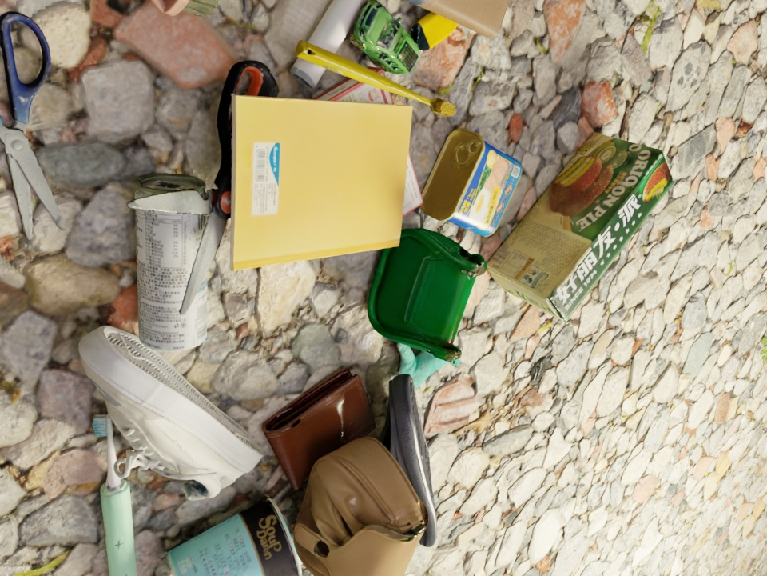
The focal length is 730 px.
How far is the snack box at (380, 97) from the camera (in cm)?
73.7
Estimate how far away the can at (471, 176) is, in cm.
82.4
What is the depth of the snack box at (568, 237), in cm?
92.6
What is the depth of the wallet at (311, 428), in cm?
83.8
